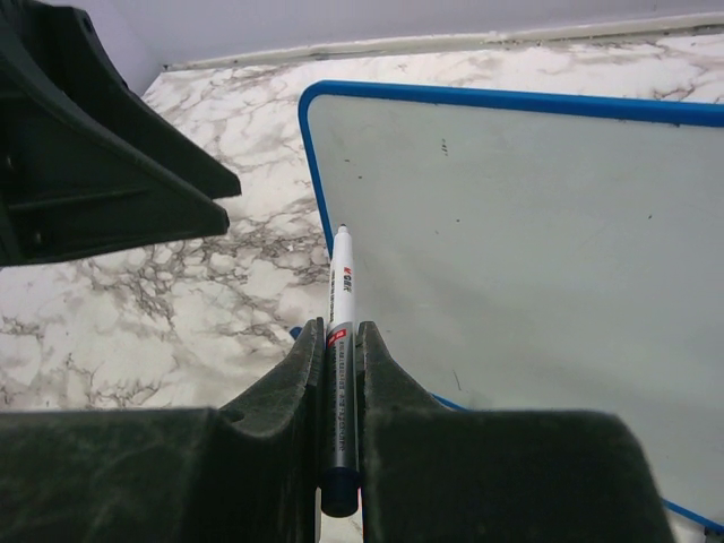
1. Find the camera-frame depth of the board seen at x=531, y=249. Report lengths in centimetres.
I'd estimate 19.3 cm.
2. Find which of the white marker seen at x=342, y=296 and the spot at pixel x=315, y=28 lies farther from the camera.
The spot at pixel x=315, y=28, it's more distant.
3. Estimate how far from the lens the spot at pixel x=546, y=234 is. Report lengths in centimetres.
It's roughly 18.5 cm from the lens.
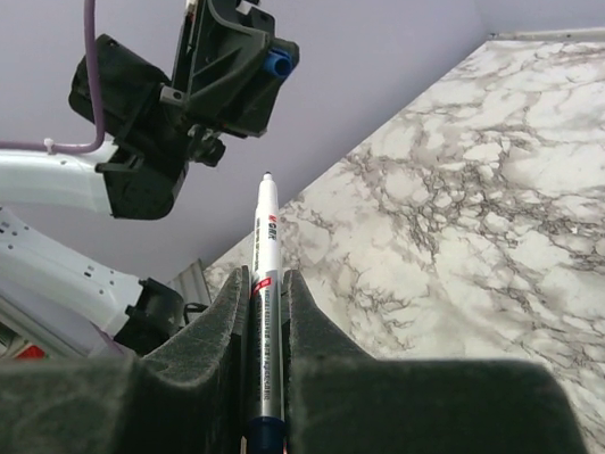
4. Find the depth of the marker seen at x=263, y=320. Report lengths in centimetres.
I'd estimate 11.8 cm.
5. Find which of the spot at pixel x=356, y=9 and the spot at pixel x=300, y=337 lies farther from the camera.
The spot at pixel x=356, y=9, it's more distant.
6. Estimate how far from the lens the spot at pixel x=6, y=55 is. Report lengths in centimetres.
It's roughly 63.0 cm from the lens.
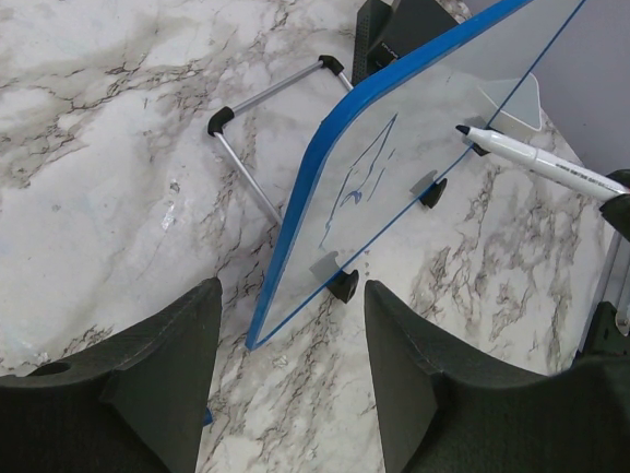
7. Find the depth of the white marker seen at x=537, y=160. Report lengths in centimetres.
I'd estimate 17.6 cm.
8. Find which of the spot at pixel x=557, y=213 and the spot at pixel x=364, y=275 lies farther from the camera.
The spot at pixel x=557, y=213, it's more distant.
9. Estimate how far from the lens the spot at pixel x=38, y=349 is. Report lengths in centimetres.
It's roughly 23.8 cm from the lens.
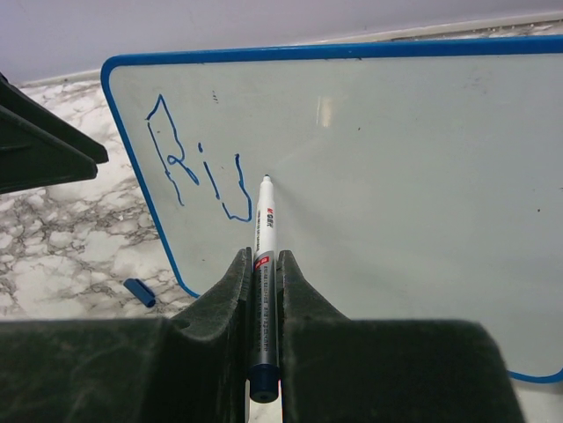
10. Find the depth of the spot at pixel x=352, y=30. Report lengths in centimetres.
I'd estimate 54.2 cm.
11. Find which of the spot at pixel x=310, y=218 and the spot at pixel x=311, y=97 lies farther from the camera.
The spot at pixel x=310, y=218, it's more distant.
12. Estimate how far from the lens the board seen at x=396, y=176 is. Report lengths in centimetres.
It's roughly 17.9 cm from the lens.
